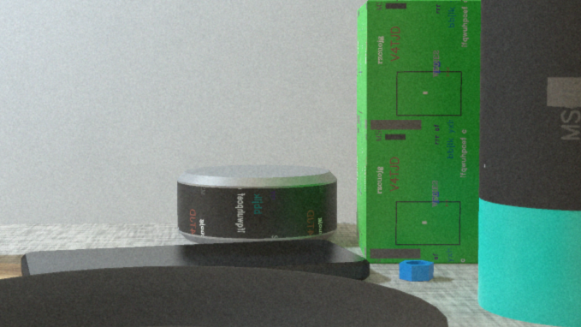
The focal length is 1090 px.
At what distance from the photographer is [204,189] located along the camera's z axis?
0.55m

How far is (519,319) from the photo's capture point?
0.38 metres

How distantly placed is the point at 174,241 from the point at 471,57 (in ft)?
0.60

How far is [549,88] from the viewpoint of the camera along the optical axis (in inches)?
14.47

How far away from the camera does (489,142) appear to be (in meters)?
0.39

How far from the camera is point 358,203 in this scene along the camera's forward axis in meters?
0.55

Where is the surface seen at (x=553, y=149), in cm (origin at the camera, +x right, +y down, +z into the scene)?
(8.9, -0.5, 36.8)

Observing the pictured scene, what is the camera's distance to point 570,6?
362mm

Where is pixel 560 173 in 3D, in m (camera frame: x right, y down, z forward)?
(0.091, 0.003, 0.368)

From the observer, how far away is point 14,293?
35.5 cm

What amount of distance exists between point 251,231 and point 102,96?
391 mm

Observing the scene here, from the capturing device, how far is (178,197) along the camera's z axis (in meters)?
0.57

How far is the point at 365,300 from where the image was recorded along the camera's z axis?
1.125 ft

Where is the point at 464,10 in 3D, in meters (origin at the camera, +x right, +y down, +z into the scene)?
(0.078, -0.068, 0.485)
